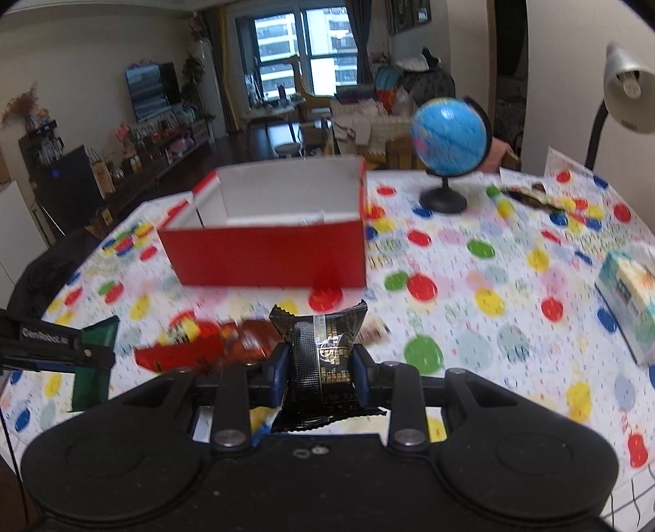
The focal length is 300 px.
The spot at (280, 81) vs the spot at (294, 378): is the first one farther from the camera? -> yes
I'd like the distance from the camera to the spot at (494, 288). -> 36.2 cm
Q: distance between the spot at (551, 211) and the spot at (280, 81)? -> 484.8 cm
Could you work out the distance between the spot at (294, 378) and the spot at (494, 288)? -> 34.1 cm
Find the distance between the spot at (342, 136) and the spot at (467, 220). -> 160.3 cm
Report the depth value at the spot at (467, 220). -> 49.2 cm
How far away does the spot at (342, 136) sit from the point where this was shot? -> 185.8 cm
